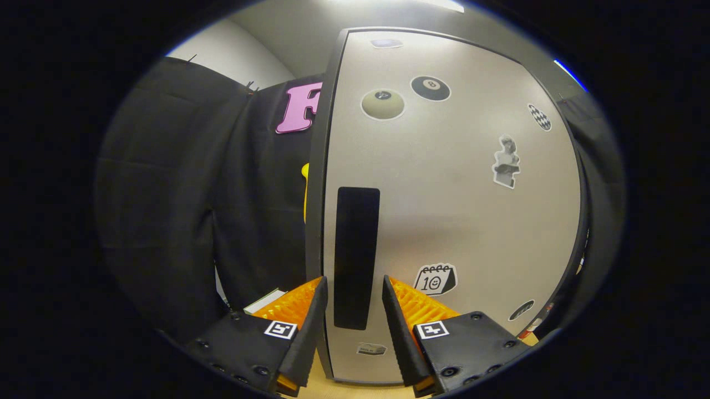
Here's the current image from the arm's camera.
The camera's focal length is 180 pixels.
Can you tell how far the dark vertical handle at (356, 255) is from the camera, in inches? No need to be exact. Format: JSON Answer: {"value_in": 6}
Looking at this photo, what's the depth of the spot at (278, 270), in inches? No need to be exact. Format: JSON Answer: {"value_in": 27}
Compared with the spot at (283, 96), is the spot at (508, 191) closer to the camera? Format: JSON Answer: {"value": true}
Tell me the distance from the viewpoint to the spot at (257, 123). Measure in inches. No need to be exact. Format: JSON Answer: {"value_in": 28}
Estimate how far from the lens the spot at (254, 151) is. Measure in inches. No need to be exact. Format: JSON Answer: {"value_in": 28}
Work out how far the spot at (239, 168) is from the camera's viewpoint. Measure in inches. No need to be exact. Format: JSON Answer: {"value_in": 28}
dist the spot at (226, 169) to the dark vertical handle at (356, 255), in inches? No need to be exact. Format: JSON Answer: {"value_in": 37}
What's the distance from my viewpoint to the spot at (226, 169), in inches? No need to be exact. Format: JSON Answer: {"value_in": 29}
